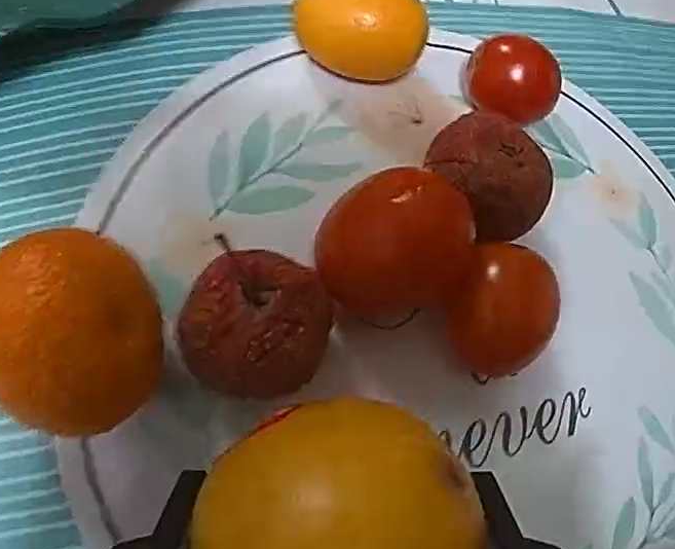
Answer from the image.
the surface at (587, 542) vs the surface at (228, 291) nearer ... The surface at (228, 291)
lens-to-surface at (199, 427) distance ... 0.130 m
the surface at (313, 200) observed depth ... 0.157 m
